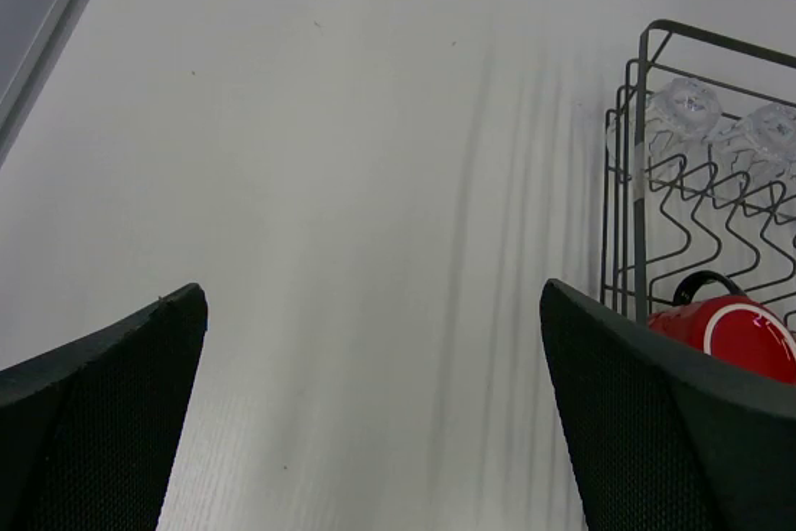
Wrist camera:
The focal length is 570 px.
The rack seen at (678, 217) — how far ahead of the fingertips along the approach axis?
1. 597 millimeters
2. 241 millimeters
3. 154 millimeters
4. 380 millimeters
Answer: 2.
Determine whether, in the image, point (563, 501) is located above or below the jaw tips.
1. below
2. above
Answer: 1.
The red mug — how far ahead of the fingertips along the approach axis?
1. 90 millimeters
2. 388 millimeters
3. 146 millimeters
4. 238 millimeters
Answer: 1.
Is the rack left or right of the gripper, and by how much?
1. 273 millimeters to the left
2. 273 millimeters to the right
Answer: 2.
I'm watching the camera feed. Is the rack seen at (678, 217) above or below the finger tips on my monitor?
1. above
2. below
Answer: 1.
